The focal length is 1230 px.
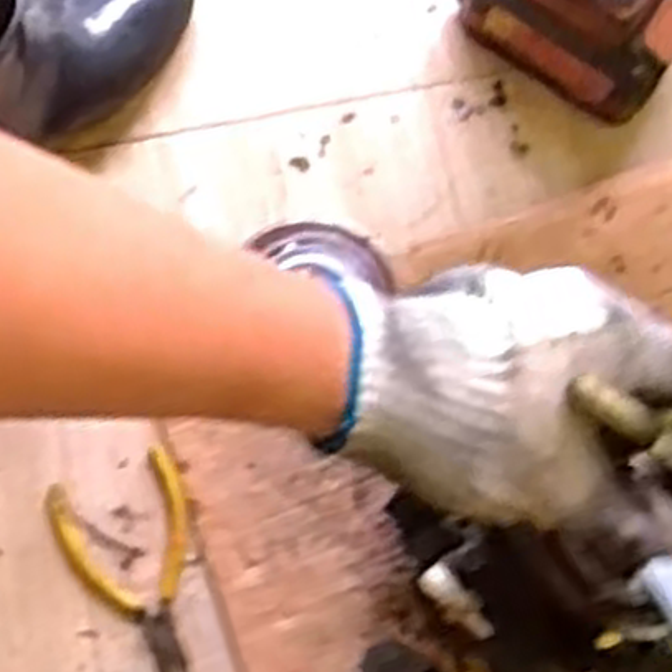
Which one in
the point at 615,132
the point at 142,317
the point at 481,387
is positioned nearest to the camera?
the point at 142,317

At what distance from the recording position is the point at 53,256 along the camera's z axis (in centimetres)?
32.4

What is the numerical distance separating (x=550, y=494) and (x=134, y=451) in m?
0.356

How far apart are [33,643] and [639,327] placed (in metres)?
0.412

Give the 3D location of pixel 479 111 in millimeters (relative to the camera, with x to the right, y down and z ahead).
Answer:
(89, -138, 748)

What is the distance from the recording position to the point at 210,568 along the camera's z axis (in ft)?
2.226

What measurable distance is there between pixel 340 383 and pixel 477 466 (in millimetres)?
51

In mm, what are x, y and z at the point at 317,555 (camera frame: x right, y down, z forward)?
(-10, 117, 680)

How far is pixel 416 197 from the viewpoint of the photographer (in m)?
0.739

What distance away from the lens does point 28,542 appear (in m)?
0.679

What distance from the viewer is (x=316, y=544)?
68.3 centimetres

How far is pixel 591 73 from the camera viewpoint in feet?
2.308

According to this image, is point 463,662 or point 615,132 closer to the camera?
point 463,662

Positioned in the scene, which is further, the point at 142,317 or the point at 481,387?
the point at 481,387

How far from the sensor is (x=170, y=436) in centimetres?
68.9

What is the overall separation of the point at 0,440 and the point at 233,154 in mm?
211

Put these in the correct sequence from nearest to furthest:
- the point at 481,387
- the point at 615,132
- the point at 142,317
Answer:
the point at 142,317
the point at 481,387
the point at 615,132

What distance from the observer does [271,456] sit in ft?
2.257

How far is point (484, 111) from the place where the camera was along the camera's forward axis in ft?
2.456

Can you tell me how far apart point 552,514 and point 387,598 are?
1.025 feet

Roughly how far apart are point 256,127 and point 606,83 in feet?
0.683

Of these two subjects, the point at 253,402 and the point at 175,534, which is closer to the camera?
the point at 253,402

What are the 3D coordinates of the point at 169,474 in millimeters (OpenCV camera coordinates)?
(-92, 75, 687)
